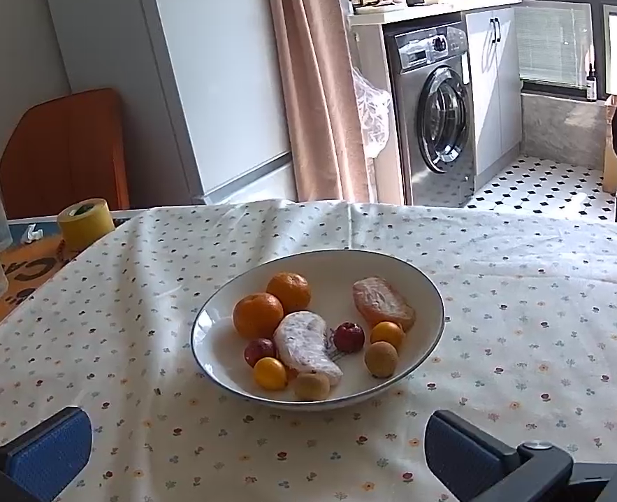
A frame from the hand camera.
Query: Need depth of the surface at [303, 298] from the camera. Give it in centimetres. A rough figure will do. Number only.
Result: 47
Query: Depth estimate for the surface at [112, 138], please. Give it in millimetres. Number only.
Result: 1223
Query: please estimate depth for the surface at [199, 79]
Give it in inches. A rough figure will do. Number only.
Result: 47
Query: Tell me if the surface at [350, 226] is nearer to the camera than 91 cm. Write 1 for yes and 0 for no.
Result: 1
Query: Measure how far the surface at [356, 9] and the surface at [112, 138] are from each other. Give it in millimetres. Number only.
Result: 1011
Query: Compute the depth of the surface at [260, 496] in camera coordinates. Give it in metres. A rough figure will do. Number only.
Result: 0.31
